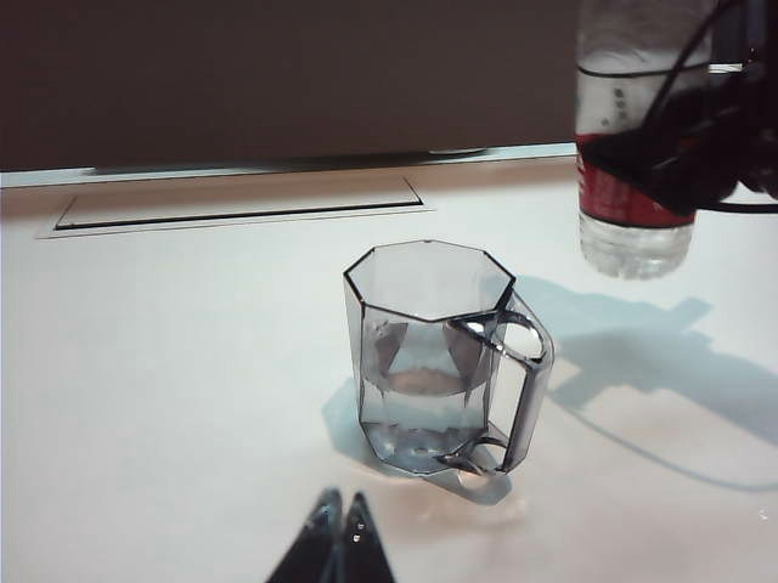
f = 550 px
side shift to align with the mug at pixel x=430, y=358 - right by 2 centimeters
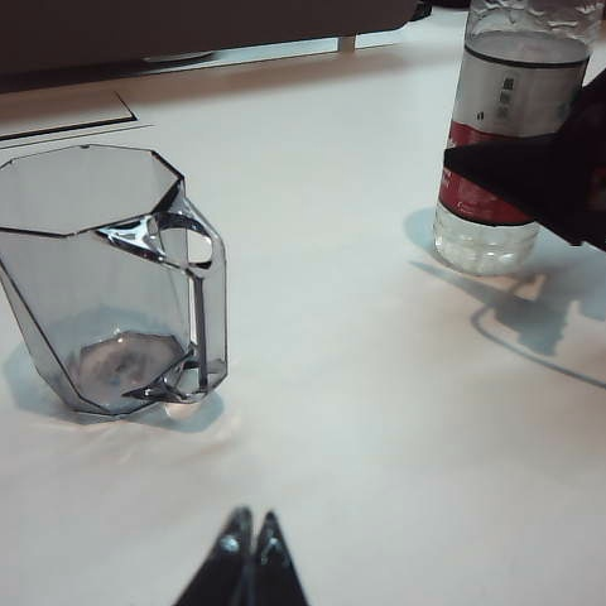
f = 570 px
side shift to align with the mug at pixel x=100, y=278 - left by 7 centimeters
